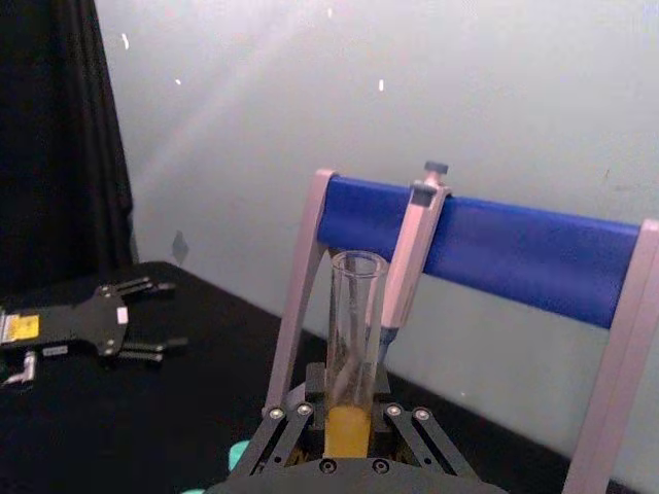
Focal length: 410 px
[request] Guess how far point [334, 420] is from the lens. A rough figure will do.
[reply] 14cm
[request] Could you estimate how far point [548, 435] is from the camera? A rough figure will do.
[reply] 43cm
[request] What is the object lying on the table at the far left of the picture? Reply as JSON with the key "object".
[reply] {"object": "robot gripper"}
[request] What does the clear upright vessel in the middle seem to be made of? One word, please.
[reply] Glass
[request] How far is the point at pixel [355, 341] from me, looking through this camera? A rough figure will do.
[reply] 12cm
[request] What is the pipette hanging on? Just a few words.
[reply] the blue bar of the rack
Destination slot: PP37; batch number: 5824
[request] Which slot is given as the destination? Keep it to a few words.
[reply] Slot PP37
